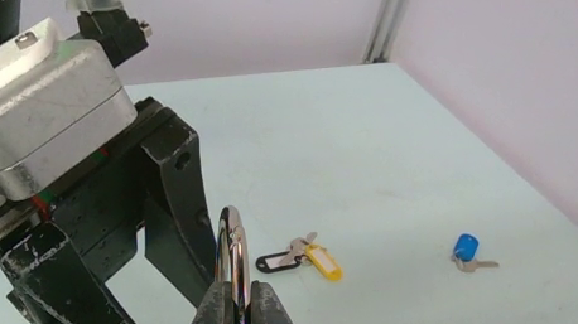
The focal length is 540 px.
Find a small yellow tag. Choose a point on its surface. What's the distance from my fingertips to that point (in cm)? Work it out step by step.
Where the fingertips would meet: at (244, 294), depth ≈ 14.9 cm
Small yellow tag: at (318, 254), depth ≈ 56.6 cm
Ahead = object depth - fingertip depth = 56.6 - 14.9 = 41.7 cm
Right of the fingertips ≈ 7.5 cm
Down from the fingertips ≈ 0.6 cm
Total distance = √(ahead² + right² + down²) = √(41.7² + 7.5² + 0.6²) = 42.4 cm
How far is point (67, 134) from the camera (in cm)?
14.3
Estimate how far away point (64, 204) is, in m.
0.18
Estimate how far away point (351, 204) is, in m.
0.64
